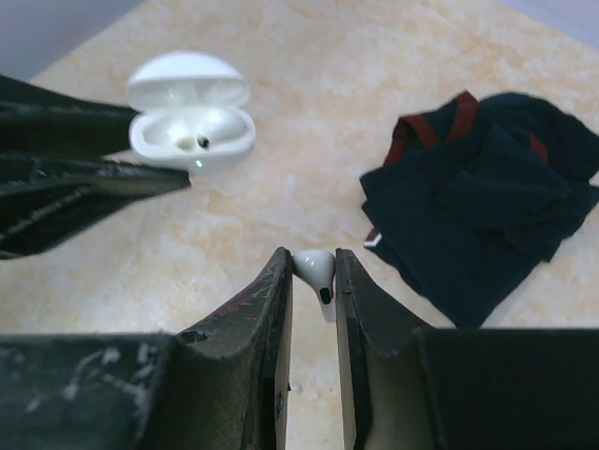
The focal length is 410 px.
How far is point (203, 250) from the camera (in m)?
0.42
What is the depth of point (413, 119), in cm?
44.3
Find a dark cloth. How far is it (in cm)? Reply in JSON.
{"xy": [480, 189], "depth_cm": 35.0}
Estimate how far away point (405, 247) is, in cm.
38.0
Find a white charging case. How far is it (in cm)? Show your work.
Position in the image: (193, 128)
Edges: (188, 52), (194, 174)
Span in pixels = sqrt((194 - 188)^2 + (174 - 52)^2) = 122 px
Real span: about 4.9 cm
Depth = focal length * real span / span in pixels = 410 * 4.9 / 122 = 16.5 cm
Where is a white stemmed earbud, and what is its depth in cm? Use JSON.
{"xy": [314, 265], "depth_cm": 14.0}
